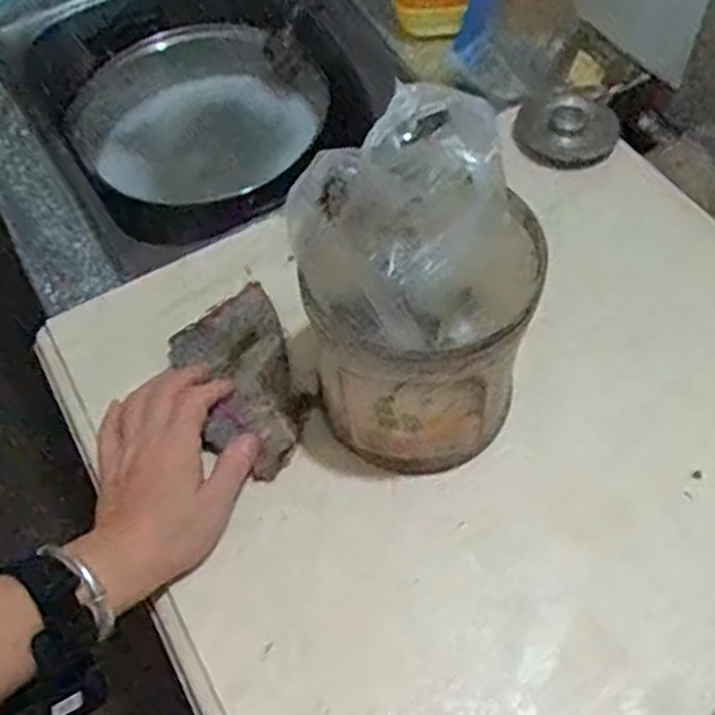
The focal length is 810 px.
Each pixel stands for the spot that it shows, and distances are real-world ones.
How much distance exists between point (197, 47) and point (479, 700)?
806 millimetres

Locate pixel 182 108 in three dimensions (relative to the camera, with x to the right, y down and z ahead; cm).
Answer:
(-22.3, -31.7, 101.9)

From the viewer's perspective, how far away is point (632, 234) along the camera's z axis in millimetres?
630

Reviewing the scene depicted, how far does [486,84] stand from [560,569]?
0.505 metres

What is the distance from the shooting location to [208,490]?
1.633 feet

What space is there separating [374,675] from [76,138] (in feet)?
2.558

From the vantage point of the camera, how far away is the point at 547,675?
0.459m

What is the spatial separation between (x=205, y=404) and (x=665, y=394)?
12.21 inches

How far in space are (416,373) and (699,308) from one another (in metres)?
0.283

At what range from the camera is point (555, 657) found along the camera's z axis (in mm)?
464

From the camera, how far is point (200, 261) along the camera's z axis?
624 millimetres

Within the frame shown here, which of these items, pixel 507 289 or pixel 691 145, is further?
pixel 691 145

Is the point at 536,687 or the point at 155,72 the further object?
the point at 155,72

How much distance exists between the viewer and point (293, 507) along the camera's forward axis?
1.691 feet

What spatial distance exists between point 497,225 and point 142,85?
0.711 metres

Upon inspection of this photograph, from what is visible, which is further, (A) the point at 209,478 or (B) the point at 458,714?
(A) the point at 209,478

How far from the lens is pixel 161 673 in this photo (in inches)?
19.32

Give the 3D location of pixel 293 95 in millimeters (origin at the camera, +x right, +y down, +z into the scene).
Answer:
(-83, -342, 1041)

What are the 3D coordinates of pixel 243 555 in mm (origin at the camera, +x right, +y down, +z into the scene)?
(-70, 121, 499)

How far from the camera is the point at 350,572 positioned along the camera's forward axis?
498 millimetres

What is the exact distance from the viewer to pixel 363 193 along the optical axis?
406 mm

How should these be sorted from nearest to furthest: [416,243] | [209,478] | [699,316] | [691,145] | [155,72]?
[416,243]
[209,478]
[699,316]
[691,145]
[155,72]

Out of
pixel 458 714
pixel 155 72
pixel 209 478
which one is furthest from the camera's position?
pixel 155 72
